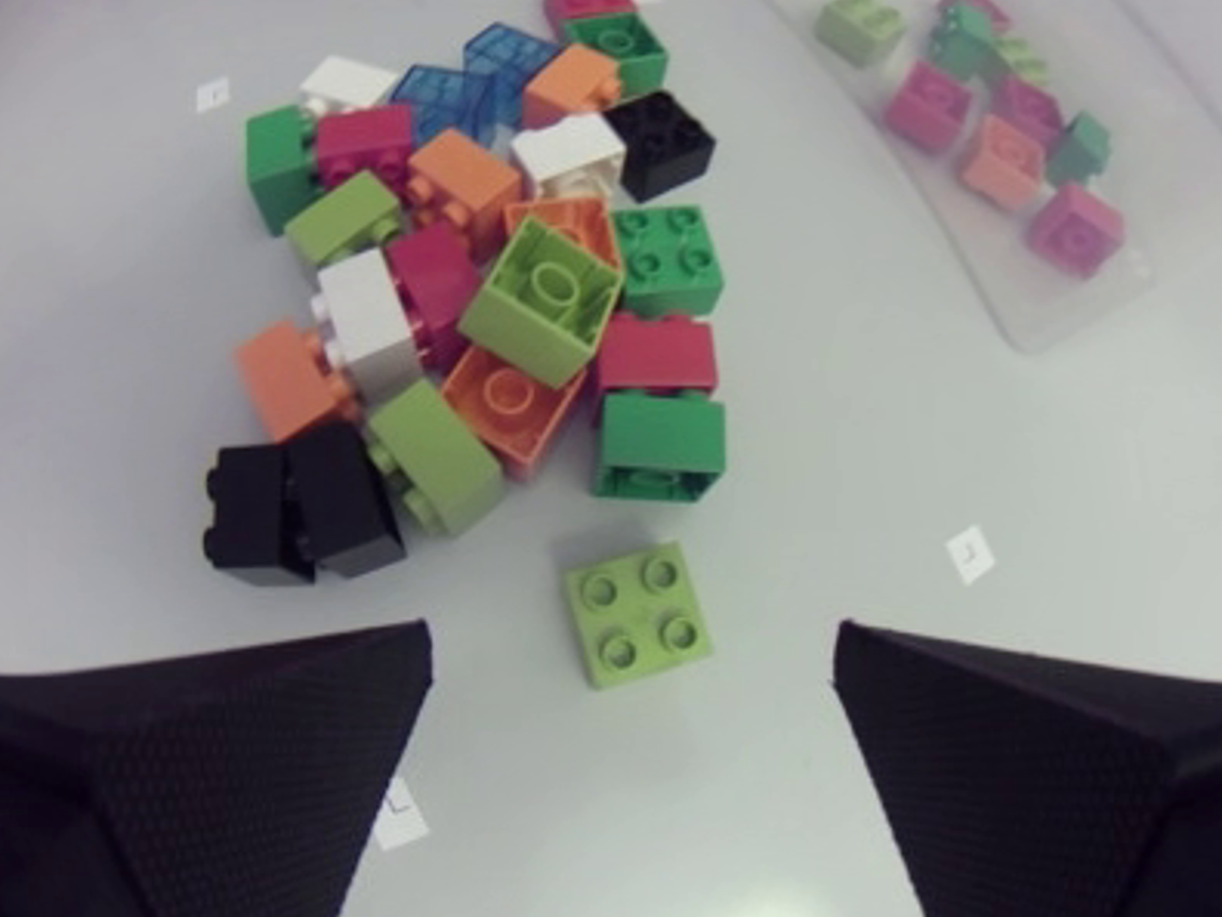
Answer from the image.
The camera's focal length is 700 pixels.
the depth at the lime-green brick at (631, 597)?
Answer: 0.176 m
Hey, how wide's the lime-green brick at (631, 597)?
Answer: 0.031 m
